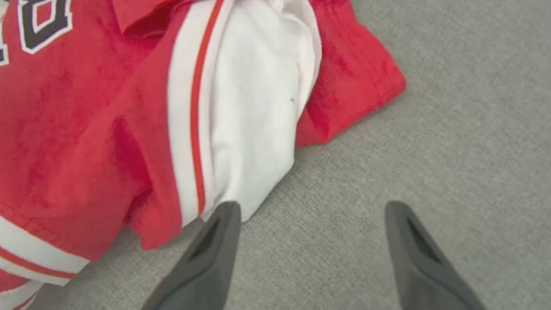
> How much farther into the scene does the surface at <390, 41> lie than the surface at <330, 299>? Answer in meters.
0.045 m
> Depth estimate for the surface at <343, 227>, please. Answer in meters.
0.194 m
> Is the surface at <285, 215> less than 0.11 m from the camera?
Nope
